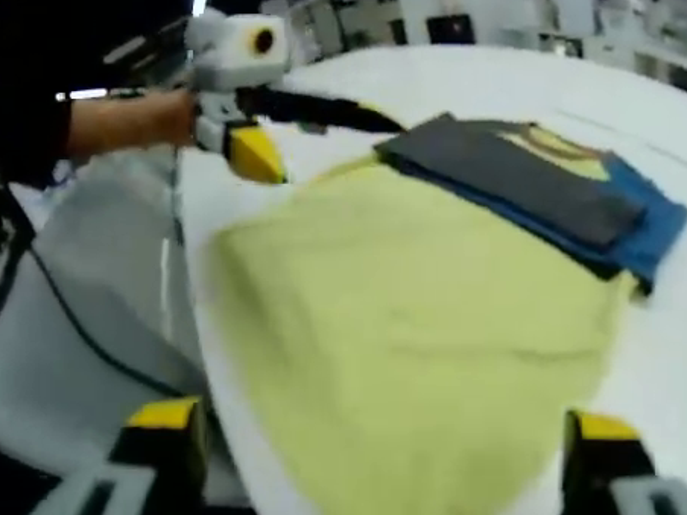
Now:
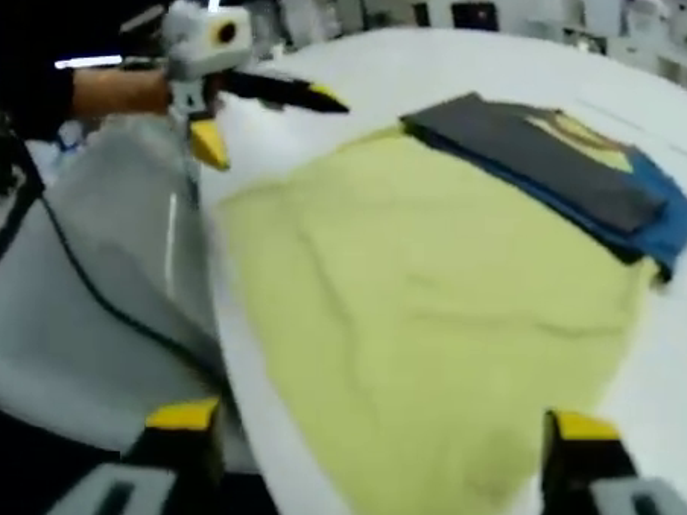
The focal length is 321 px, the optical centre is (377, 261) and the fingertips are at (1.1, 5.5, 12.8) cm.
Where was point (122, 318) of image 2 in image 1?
[116, 365]
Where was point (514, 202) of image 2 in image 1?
[488, 226]
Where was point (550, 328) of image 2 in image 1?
[527, 354]
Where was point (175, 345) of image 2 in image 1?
[166, 388]
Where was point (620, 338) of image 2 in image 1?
[598, 358]
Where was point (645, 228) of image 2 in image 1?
[622, 239]
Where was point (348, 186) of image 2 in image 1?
[326, 221]
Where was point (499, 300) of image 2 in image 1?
[473, 329]
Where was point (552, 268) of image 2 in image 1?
[526, 292]
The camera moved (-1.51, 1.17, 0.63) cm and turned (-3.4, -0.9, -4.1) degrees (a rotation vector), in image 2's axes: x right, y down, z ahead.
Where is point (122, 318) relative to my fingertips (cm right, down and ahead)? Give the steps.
Match in image 1: (116, 365)
Lens distortion: too large to triangulate
Estimated depth ≈ 15.5 cm
Right of the camera ≈ -16.4 cm
Down from the camera ≈ 3.7 cm
From the fingertips = (right, down, depth) - fingertips = (-16.4, 3.7, 15.5) - (1.1, 5.5, 12.8) = (-17.5, -1.8, 2.7) cm
Between the fingers? no
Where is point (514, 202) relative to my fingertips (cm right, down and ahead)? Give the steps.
Match in image 1: (488, 226)
Lens distortion: too large to triangulate
Estimated depth ≈ 24.9 cm
Right of the camera ≈ 11.5 cm
Down from the camera ≈ -4.9 cm
From the fingertips = (right, down, depth) - fingertips = (11.5, -4.9, 24.9) - (1.1, 5.5, 12.8) = (10.4, -10.4, 12.1) cm
Between the fingers? no
